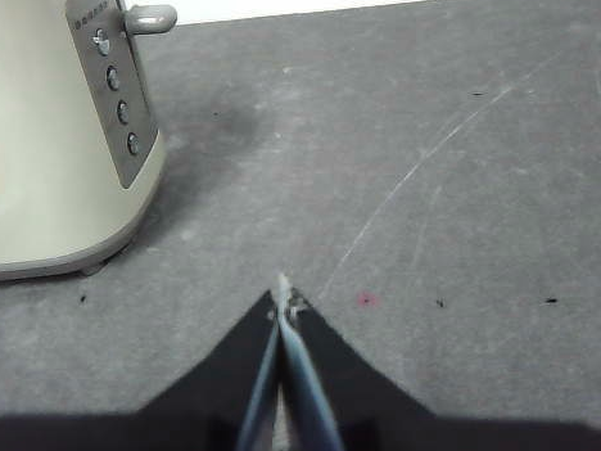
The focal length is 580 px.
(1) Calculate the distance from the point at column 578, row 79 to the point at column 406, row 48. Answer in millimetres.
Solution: 171 millimetres
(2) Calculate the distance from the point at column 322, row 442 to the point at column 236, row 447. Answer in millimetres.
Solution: 16 millimetres
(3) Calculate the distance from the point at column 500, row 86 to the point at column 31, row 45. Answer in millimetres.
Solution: 372 millimetres
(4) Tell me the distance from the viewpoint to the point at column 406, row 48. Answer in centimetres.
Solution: 58.9 centimetres
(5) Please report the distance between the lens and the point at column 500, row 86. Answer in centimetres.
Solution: 49.0 centimetres
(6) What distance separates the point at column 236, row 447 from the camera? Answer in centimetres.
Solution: 7.6 centimetres
